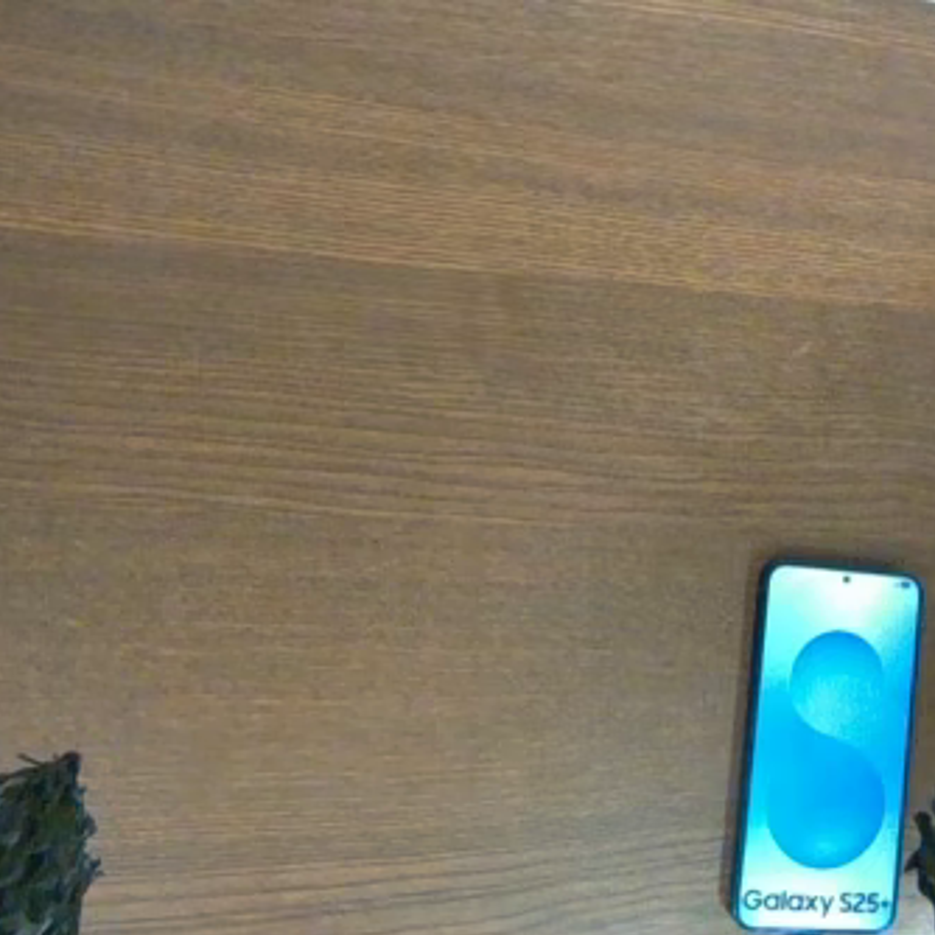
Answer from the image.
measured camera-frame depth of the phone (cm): 39.7
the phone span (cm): 15.6
